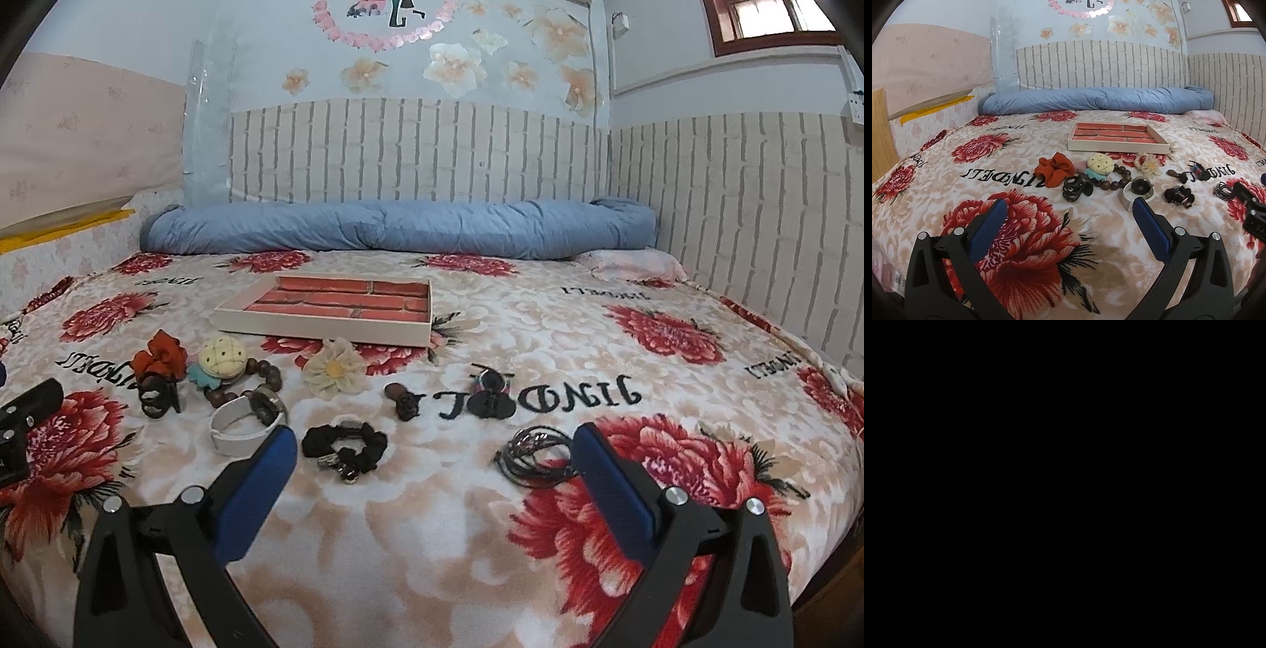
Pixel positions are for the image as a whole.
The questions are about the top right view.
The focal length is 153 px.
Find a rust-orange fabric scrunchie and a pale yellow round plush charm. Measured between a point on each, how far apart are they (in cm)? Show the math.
Rust-orange fabric scrunchie: at (1055, 169), depth: about 34.1 cm
Pale yellow round plush charm: at (1099, 165), depth: about 31.9 cm
Gap in the image plane: about 9.6 cm
Depth gap = 34.1 - 31.9 = 2.2 cm
Total distance = sqrt(gap in the image plane^2 + depth gap^2) = sqrt(9.6^2 + 2.2^2) = 9.8 cm
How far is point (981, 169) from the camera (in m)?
0.391
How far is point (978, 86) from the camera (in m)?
1.037
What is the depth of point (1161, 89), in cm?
99.6
